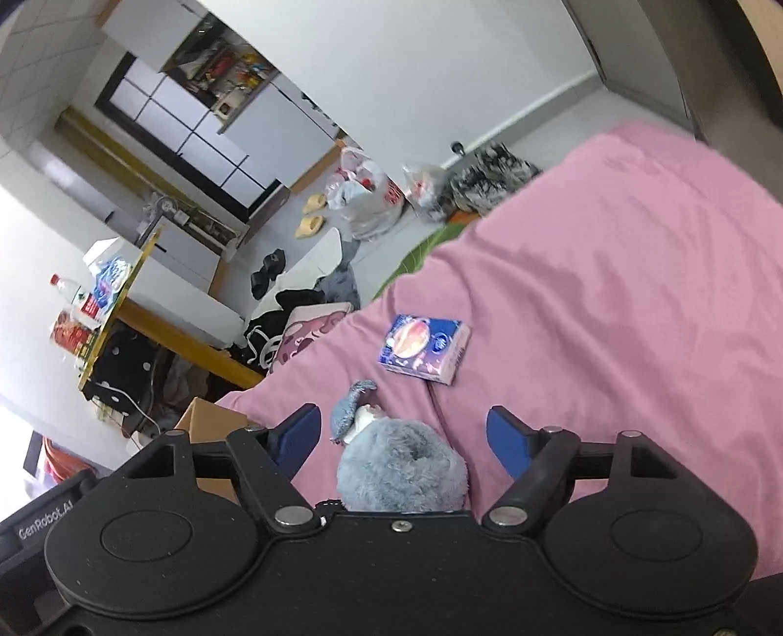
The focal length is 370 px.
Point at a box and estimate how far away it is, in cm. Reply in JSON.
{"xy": [420, 347], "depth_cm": 28.3}
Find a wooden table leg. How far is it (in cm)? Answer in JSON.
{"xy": [140, 319], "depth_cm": 84.8}
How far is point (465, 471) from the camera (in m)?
0.217
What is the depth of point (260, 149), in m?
2.015
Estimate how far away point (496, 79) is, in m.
0.951
